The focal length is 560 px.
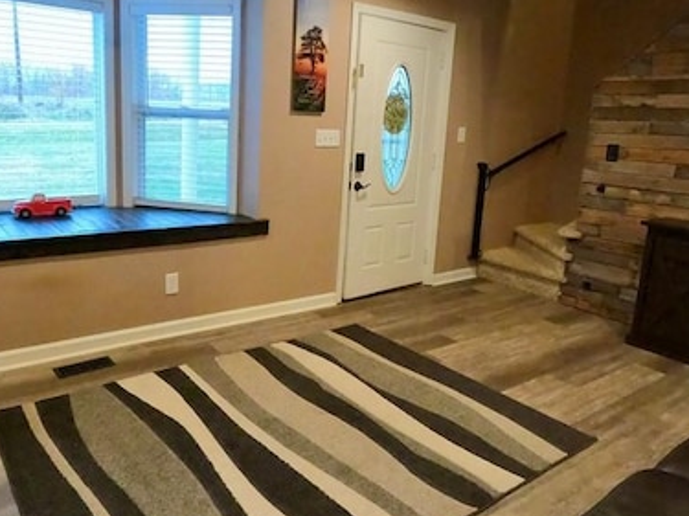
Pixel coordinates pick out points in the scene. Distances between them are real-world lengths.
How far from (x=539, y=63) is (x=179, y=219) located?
11.1 ft

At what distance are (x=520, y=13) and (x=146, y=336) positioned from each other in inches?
150

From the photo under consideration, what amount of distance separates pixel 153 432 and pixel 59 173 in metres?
1.87

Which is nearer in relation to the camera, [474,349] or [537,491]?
[537,491]

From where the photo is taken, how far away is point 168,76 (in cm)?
338

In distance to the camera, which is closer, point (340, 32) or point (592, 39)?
point (340, 32)

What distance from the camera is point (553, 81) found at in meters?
4.98

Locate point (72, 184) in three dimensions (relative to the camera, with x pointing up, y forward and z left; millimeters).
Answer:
(463, 3331, 1710)

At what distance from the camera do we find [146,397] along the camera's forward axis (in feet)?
8.29

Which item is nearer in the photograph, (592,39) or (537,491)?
(537,491)

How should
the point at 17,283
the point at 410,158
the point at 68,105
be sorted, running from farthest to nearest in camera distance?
the point at 410,158 > the point at 68,105 > the point at 17,283

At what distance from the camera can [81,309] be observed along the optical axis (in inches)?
114

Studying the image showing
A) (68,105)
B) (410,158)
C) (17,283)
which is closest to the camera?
(17,283)

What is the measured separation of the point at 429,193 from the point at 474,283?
887 millimetres

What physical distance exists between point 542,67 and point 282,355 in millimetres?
3486

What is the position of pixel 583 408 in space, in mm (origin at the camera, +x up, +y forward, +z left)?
(-701, 2786, -1114)

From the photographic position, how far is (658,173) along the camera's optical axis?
3.74 m

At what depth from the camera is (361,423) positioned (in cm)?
248

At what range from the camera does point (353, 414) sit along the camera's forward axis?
2.55 metres

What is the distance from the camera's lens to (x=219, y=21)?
329cm

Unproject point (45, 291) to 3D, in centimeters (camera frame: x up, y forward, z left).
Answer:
(-17, 275, 154)

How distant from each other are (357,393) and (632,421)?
125 centimetres

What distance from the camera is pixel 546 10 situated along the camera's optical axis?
4.71 m
